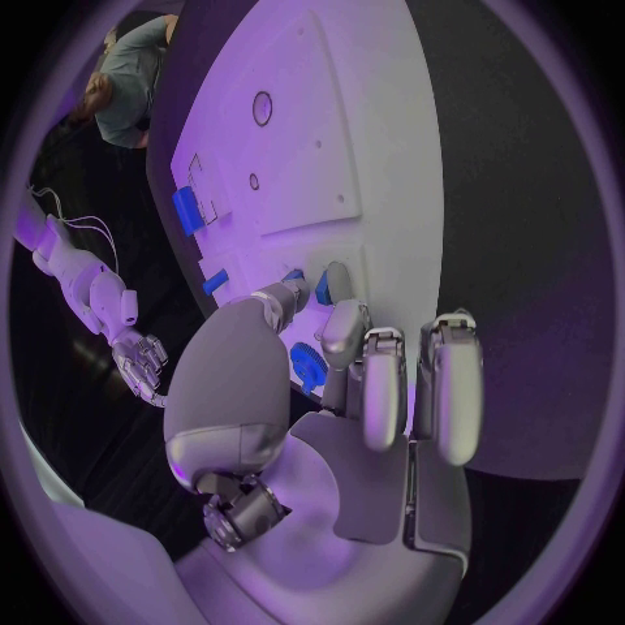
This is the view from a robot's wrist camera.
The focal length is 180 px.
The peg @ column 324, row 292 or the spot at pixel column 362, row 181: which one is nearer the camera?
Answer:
the spot at pixel column 362, row 181
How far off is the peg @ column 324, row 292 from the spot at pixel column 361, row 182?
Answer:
65mm
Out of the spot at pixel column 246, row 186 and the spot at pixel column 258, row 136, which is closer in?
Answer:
the spot at pixel column 258, row 136
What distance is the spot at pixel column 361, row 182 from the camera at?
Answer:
96mm
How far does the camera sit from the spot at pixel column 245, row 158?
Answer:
129mm
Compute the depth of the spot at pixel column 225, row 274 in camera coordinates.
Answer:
245mm
